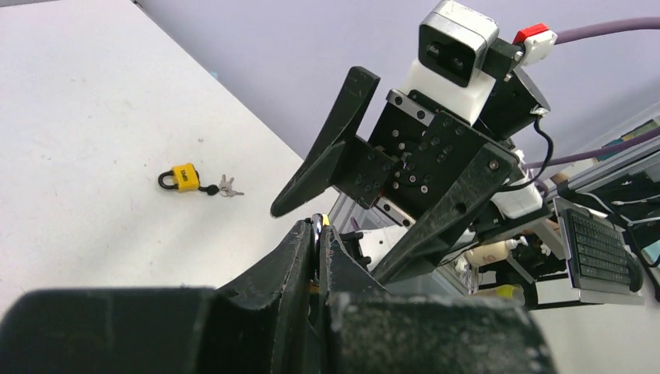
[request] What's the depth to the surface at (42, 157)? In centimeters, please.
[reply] 49.7 cm
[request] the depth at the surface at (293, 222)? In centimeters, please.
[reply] 73.3 cm
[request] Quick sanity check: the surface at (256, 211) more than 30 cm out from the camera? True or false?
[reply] True
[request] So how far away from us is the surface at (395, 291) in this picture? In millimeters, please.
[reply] 815 mm
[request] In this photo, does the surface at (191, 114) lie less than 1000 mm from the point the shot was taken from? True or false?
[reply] True
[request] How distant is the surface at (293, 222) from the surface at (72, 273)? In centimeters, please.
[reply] 39.5 cm
